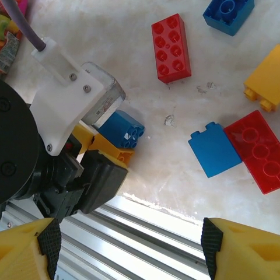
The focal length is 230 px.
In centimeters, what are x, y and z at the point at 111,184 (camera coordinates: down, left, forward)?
(4.2, 2.7, 21.6)

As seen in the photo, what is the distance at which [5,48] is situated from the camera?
386mm

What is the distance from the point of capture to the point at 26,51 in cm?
39.5

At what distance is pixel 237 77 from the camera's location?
0.227 m

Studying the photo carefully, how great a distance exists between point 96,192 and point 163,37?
0.176m

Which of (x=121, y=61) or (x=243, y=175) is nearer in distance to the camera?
(x=243, y=175)

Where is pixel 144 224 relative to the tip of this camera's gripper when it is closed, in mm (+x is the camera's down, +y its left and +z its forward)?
(64, -9, 177)

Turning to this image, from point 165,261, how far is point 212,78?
0.204 m

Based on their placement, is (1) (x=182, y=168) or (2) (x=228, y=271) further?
(1) (x=182, y=168)

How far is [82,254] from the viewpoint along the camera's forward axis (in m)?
0.310

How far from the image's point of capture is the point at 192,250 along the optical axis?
0.793 ft

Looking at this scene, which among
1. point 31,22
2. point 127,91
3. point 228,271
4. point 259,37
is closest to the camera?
point 228,271

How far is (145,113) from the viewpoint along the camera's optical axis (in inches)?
10.78

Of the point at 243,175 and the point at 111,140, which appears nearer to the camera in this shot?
the point at 243,175

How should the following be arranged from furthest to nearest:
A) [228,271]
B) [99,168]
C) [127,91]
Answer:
[127,91]
[99,168]
[228,271]

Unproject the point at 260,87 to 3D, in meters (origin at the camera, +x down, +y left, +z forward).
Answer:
(-0.042, -0.097, 0.189)

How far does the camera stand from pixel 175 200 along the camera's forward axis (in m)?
0.251

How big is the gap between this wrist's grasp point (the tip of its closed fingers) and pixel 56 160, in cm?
11.0

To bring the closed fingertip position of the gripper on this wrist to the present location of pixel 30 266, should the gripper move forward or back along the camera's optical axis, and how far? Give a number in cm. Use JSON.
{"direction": "back", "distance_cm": 2.8}

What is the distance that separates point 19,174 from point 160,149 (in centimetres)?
18.0

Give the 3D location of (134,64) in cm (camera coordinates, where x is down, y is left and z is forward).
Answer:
(-9.4, 0.7, 28.5)

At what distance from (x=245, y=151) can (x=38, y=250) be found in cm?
17.9

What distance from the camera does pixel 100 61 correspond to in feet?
1.021

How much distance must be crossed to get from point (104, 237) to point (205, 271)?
0.130 m

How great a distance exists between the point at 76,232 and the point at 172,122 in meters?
0.206

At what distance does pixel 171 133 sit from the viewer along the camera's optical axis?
0.256 metres

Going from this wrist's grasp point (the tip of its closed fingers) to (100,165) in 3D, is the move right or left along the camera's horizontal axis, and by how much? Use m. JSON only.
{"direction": "left", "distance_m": 0.030}
